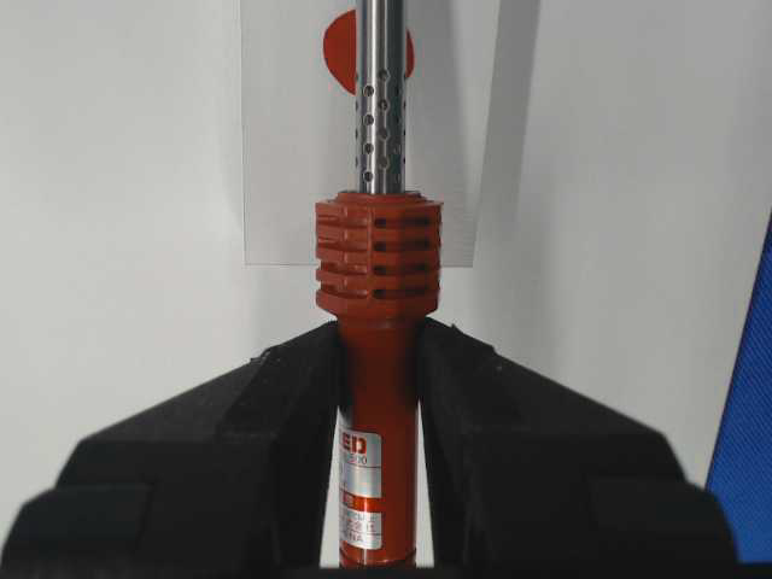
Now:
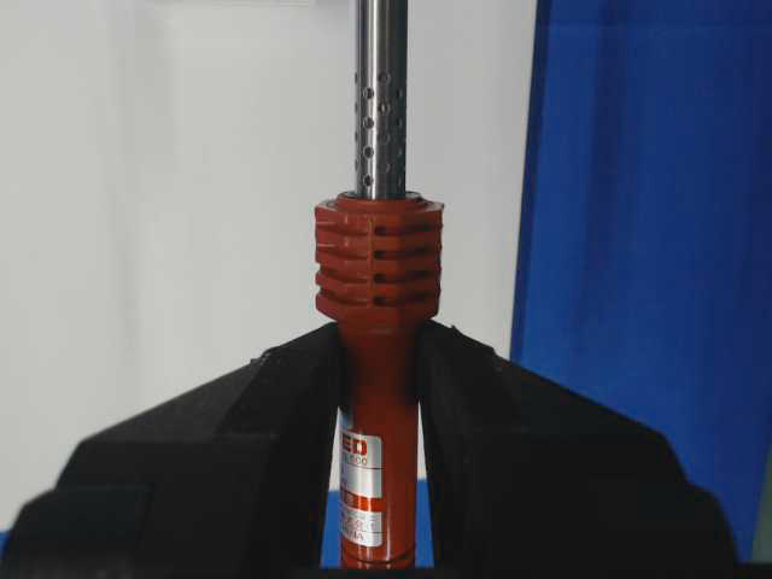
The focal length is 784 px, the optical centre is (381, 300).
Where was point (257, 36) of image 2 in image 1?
hidden
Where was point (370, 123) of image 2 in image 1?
moved
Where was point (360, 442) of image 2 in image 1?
moved
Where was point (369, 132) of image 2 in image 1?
moved
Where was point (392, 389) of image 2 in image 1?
moved
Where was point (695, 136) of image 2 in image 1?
out of view
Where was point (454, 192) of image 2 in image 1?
hidden
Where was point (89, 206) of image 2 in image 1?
hidden
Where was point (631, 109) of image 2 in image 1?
out of view
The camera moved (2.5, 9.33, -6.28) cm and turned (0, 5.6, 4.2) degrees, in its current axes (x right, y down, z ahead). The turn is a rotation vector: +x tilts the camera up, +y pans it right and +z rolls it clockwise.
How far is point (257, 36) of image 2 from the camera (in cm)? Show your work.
Same point in image 1: hidden, so can't triangulate
Depth: about 27.6 cm
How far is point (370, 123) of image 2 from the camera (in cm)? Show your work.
Same point in image 1: it moved, so can't triangulate
Depth: about 14.8 cm
